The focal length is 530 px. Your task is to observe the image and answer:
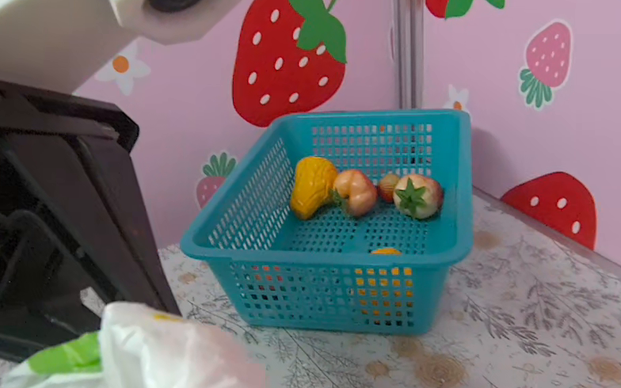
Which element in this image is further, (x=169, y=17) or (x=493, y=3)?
(x=493, y=3)

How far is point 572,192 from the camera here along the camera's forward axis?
628mm

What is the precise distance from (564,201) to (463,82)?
0.720 feet

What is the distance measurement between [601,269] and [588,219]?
0.254 feet

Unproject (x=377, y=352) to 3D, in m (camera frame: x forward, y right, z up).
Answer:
(0.487, 0.064, -0.142)

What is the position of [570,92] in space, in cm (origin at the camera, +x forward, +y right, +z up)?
(60.8, 29.7, 10.5)

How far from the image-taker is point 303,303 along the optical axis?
1.640ft

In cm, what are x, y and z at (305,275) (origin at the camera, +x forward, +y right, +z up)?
(47.4, -0.3, -7.1)

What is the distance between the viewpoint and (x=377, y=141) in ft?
2.460

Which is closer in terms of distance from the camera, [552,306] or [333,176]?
[552,306]

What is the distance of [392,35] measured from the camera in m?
0.838

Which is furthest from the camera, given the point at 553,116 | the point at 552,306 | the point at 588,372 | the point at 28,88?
the point at 553,116

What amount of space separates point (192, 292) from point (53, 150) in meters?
0.474

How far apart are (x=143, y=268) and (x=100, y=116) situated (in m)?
0.073

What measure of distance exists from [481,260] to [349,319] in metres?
0.189

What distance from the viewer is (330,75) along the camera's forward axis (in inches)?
32.09

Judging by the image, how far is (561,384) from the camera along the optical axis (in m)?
0.425

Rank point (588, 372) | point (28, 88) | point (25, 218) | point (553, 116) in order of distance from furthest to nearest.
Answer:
point (553, 116) → point (588, 372) → point (28, 88) → point (25, 218)

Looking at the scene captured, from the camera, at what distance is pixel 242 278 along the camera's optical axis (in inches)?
19.45

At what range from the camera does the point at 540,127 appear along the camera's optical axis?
2.151 feet

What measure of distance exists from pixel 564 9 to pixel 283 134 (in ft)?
1.200

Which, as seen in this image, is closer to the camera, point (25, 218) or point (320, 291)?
point (25, 218)

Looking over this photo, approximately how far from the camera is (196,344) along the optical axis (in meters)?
0.112
